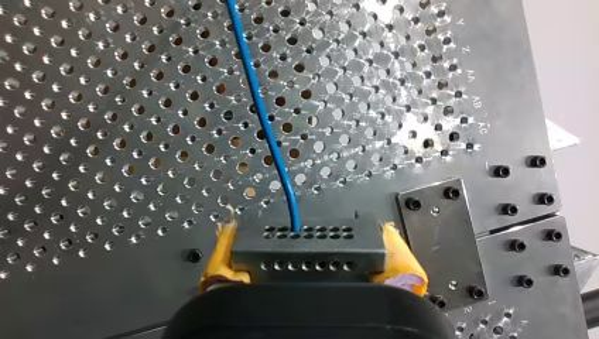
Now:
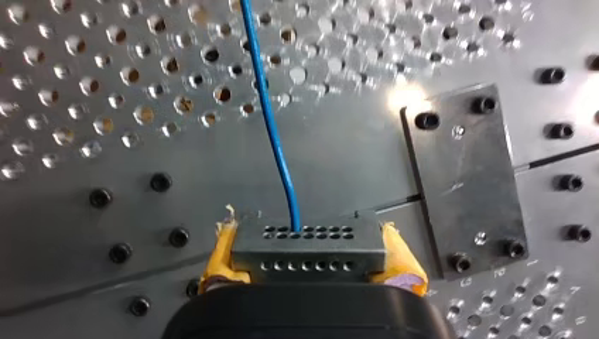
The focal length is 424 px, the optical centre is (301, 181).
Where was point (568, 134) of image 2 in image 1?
[514, 212]
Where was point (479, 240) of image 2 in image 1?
[452, 286]
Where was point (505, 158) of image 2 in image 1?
[469, 229]
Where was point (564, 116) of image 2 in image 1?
[510, 199]
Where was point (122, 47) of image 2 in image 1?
[209, 156]
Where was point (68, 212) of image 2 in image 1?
[169, 264]
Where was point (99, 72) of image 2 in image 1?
[194, 172]
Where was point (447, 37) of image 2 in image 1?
[426, 146]
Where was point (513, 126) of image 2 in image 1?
[474, 206]
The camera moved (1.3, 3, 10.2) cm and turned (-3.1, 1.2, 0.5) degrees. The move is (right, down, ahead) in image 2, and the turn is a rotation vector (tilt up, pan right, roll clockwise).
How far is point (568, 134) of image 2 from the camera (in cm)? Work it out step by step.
Same point in image 1: (514, 212)
Lens distortion: small
Corrected for the turn = (514, 212) rotated by (3.1, -1.2, -0.5) degrees = (503, 187)
Parallax in x = 503 - 568 = -65 px
Pixels from centre = 503 - 301 = 202 px
Depth = (focal length × move right - pixels from centre × move ahead) / parallax = (424 × 1.3 - 202 × 10.2) / (-65) = (551.2 - 2060.4) / (-65) = -1509.2 / (-65) = 23.2 cm
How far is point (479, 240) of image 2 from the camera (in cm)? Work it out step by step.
Same point in image 1: (452, 286)
Lens distortion: small
Corrected for the turn = (452, 286) rotated by (3.1, -1.2, -0.5) degrees = (441, 260)
Parallax in x = 441 - 479 = -38 px
Pixels from centre = 441 - 301 = 140 px
Depth = (focal length × move right - pixels from centre × move ahead) / parallax = (424 × 1.3 - 140 × 10.2) / (-38) = (551.2 - 1428) / (-38) = -876.8 / (-38) = 23.1 cm
